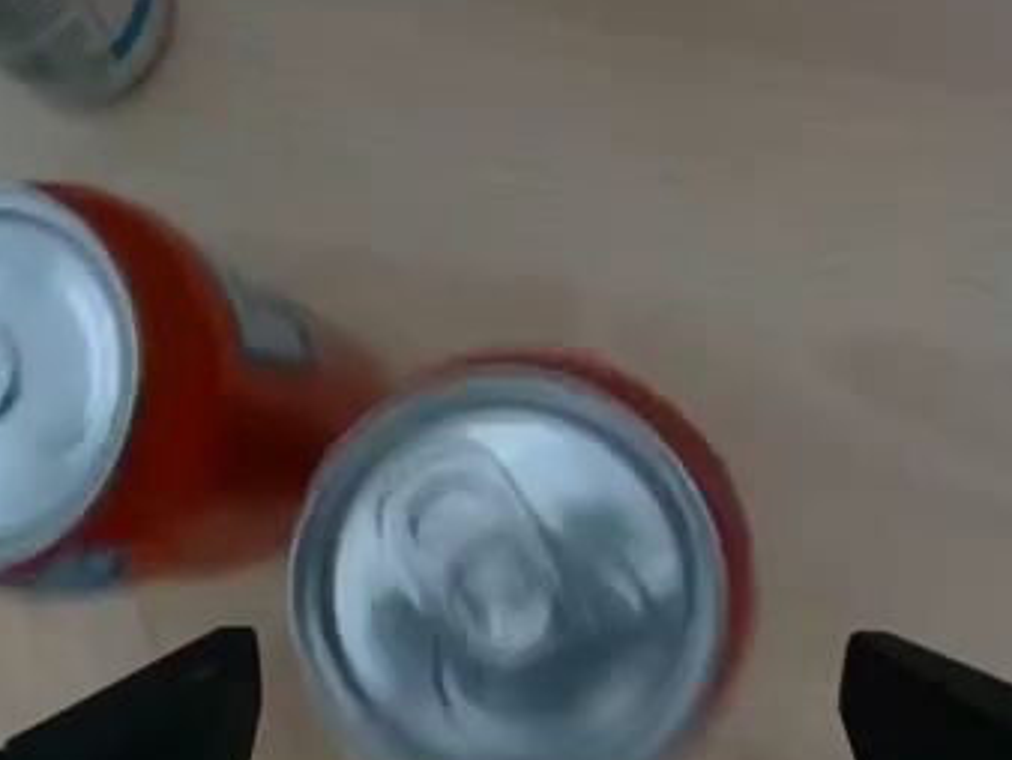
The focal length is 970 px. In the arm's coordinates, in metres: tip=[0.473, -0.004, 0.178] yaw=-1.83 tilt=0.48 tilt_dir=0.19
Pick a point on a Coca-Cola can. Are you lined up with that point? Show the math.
Coca-Cola can: pixel (513, 587)
Spot straight below the gripper: (571, 675)
Error right in the image: about -0.007 m
Error up in the image: about 0.011 m
Image right, in the arm's axes = (cos(yaw), sin(yaw)) = (cos(-1.83), sin(-1.83)) = (-0.256, -0.967)
Image up, in the arm's axes = (-sin(yaw), cos(yaw)) = (0.967, -0.256)
Move = error right * image right + error up * image up = -0.007 * (-0.256, -0.967) + 0.011 * (0.967, -0.256) = (0.012, 0.004) m
New position = tip + move = (0.473, -0.004) + (0.012, 0.004) = (0.485, 0.000) m
Length of the move = sqrt(0.012^2 + 0.004^2) = 0.013 m
Lined up (within 0.02 m)? 0.013 < 0.02, so yes
